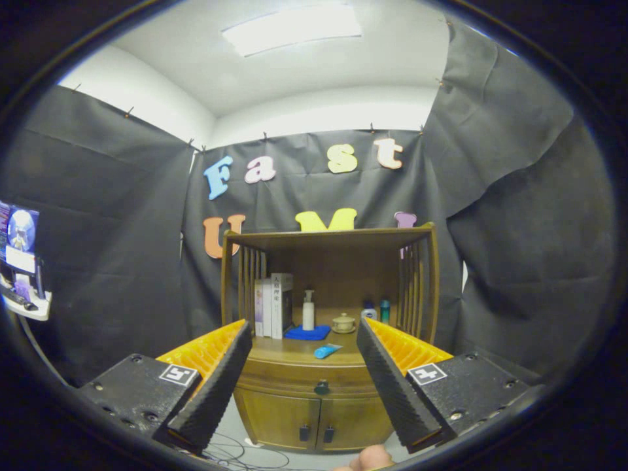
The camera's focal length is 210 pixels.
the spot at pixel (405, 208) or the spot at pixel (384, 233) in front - the spot at pixel (384, 233)
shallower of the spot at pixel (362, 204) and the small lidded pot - the small lidded pot
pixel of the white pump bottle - (309, 310)
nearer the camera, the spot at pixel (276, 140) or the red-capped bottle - not in view
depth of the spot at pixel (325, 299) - 31.3 inches
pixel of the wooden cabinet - (328, 366)
